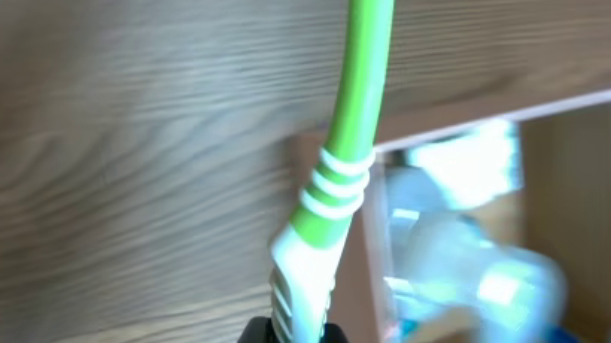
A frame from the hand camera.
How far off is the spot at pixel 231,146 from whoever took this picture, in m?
0.31 m

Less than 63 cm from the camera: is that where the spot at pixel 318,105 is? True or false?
true

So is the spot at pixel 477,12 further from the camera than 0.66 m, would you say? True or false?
false

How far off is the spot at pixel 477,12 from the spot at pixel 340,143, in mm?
328 mm

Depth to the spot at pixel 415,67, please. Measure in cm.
35 cm

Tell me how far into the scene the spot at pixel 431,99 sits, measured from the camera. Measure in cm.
36 cm

